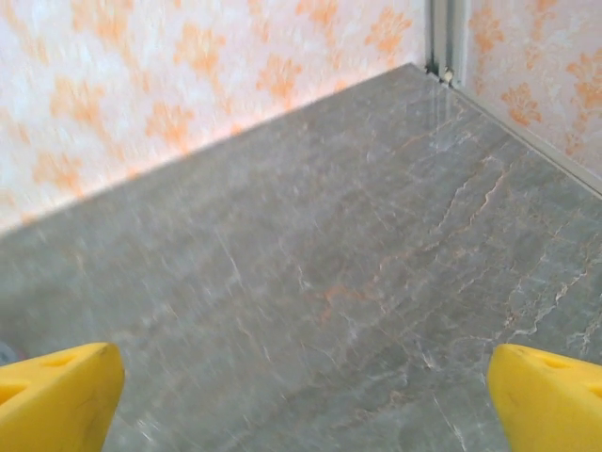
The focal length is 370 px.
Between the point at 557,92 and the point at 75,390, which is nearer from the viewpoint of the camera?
the point at 75,390

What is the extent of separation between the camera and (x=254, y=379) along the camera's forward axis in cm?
24.2

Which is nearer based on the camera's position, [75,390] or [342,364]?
[75,390]

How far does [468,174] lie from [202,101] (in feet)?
0.988

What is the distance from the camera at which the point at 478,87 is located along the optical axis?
0.437 m

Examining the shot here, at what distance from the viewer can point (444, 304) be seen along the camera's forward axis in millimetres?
243

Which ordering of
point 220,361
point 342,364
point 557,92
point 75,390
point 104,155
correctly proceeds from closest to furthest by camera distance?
point 75,390, point 342,364, point 220,361, point 557,92, point 104,155

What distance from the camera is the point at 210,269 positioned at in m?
0.316

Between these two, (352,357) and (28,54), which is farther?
(28,54)

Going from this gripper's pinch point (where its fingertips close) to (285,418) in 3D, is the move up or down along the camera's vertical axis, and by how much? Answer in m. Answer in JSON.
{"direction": "down", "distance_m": 0.083}

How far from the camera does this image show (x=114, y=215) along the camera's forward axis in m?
0.406

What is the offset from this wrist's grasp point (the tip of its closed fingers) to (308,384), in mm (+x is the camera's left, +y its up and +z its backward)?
(-2, -67, -138)

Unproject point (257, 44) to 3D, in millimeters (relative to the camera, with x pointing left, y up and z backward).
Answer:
(53, 198, -408)

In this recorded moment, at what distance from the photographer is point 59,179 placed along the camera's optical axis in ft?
1.421

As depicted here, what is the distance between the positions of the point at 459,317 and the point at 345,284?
0.262 ft

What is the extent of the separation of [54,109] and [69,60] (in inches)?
2.23

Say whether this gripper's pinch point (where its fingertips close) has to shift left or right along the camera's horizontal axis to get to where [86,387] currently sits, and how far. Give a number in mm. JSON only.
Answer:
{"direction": "left", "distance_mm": 49}

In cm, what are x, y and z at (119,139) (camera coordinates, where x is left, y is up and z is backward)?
(21.5, 9.7, -42.6)

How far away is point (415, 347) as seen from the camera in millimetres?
229

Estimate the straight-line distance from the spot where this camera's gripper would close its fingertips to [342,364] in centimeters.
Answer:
15.3

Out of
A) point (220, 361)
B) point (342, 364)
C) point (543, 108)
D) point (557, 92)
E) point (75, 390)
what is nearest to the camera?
point (75, 390)

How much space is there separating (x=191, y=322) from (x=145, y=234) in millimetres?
129

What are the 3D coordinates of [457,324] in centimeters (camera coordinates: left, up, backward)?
(-9.7, -6.4, -23.2)

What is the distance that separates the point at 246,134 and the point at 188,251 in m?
0.175

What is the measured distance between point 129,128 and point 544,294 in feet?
1.413

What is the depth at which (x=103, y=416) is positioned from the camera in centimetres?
8.7

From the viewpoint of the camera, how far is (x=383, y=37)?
44.4 centimetres
